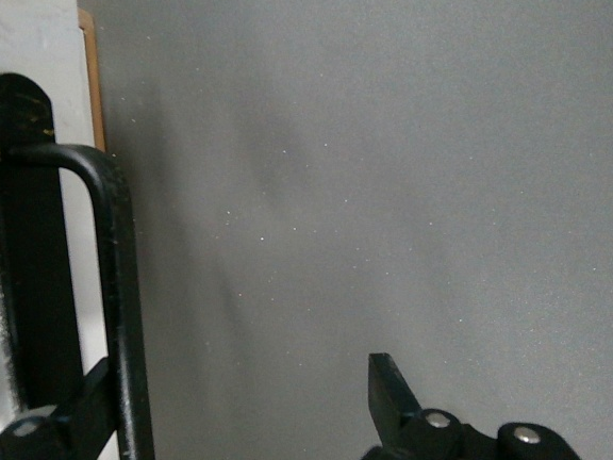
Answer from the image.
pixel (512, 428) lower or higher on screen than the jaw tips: lower
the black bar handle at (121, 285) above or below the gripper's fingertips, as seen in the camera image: above
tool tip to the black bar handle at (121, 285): 6.9 cm
